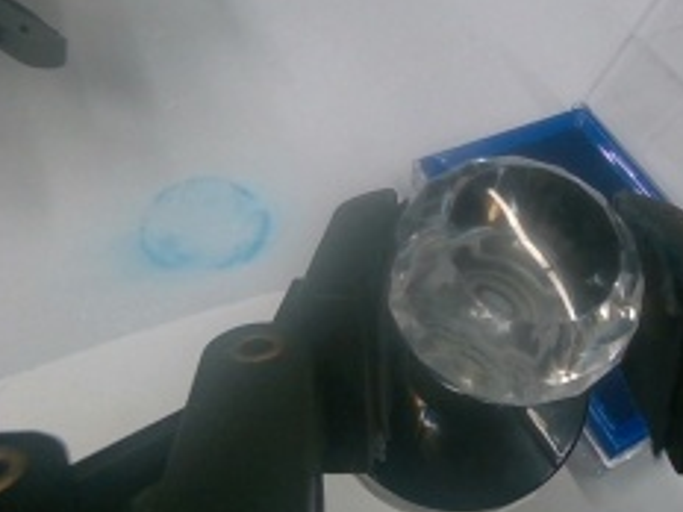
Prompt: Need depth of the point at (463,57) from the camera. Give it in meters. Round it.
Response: Approx. 0.31 m

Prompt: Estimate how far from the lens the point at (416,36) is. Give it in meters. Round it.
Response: Approx. 0.32 m

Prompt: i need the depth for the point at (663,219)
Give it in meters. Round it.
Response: Approx. 0.09 m

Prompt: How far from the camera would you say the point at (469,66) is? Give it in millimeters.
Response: Approx. 310 mm

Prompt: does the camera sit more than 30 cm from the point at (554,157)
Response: No

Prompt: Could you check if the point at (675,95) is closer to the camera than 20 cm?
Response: No

